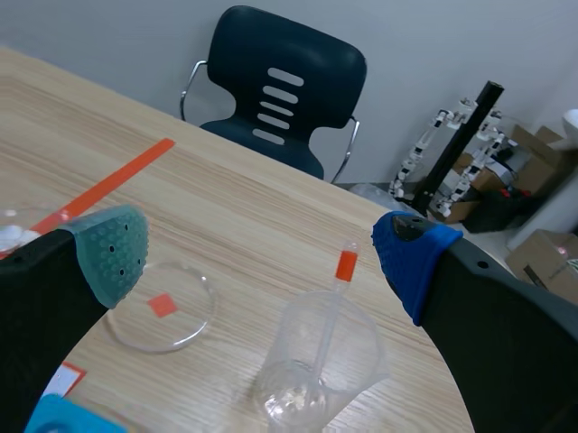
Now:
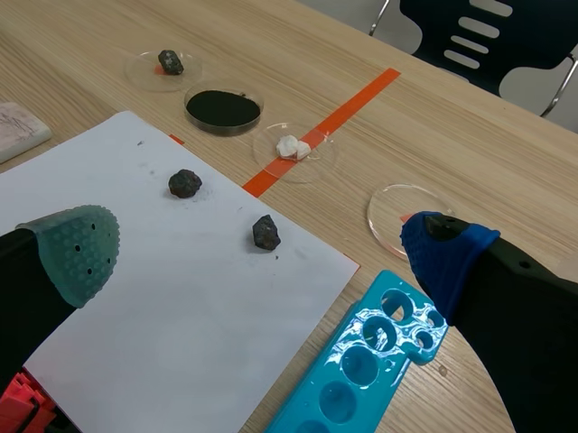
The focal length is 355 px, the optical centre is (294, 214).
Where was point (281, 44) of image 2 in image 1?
[34, 117]
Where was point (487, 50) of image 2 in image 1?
[292, 114]
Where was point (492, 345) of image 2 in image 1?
on the gripper
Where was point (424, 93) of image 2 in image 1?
[199, 161]
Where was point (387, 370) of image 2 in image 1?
out of view
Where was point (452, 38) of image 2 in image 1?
[261, 103]
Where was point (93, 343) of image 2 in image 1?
out of view
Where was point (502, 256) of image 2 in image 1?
on the gripper
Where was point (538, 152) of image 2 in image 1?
[306, 208]
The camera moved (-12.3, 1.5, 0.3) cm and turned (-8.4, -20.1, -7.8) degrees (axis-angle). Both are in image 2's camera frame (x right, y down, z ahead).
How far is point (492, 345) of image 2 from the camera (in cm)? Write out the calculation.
Same point in image 1: it moves with the camera, so can't triangulate
Depth ≈ 8.4 cm
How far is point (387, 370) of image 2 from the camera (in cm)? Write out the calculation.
Same point in image 1: out of view, so can't triangulate
Depth ≈ 18.9 cm
